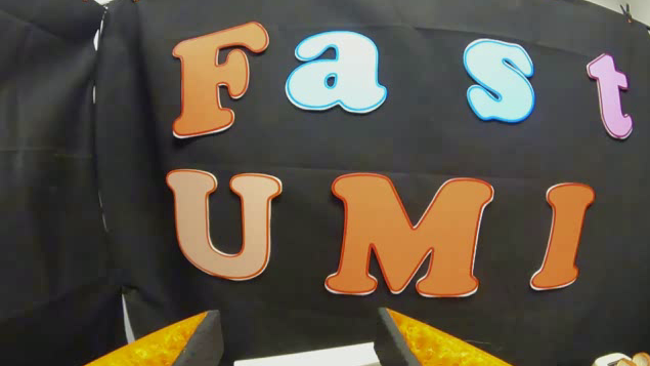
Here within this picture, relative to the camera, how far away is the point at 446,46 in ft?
2.08

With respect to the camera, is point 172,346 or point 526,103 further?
point 526,103

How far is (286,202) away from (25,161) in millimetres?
621

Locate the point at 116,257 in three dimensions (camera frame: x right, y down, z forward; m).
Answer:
(-0.592, 0.246, 0.775)

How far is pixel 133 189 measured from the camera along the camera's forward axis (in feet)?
2.53

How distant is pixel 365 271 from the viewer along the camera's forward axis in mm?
674

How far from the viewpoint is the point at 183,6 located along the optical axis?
71.5 centimetres

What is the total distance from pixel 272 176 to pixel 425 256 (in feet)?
1.25

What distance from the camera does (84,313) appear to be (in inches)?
24.12

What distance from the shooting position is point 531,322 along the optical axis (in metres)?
0.63

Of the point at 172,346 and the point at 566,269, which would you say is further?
the point at 566,269

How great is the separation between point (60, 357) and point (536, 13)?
1.54 m

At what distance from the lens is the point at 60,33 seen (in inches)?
22.94

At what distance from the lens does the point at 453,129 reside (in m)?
0.63

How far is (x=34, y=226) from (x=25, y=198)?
74 millimetres

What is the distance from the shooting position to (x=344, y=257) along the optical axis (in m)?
0.68

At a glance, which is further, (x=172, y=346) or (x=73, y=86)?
(x=73, y=86)

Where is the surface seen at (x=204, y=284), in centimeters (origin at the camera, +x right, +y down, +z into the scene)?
(-30.3, 29.5, 75.5)

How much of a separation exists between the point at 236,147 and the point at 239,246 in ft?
0.86

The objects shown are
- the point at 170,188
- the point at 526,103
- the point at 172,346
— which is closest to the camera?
the point at 172,346

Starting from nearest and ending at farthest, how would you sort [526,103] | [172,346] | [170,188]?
[172,346]
[526,103]
[170,188]

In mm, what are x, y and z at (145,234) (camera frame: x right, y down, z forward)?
(-483, 159, 782)

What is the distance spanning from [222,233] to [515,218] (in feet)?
2.20
